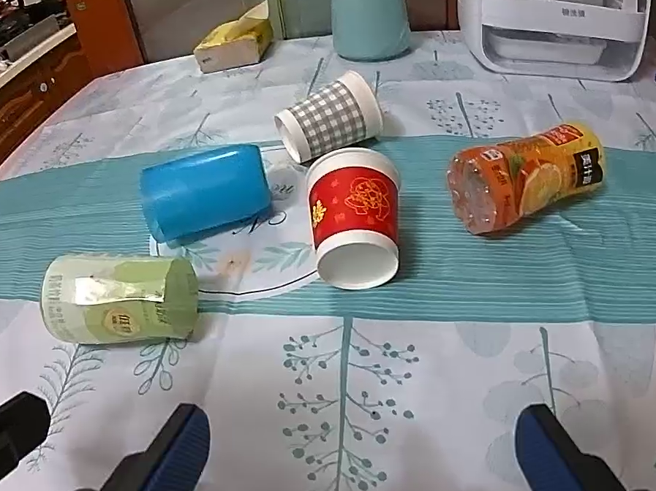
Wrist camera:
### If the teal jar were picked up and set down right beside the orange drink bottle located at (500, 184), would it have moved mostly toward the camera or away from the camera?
toward the camera

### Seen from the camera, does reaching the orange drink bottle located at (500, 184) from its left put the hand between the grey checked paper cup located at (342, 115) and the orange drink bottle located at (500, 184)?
yes

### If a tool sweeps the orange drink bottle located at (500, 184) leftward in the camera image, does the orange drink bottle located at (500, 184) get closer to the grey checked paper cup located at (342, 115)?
yes

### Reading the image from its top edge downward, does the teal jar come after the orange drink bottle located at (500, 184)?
no

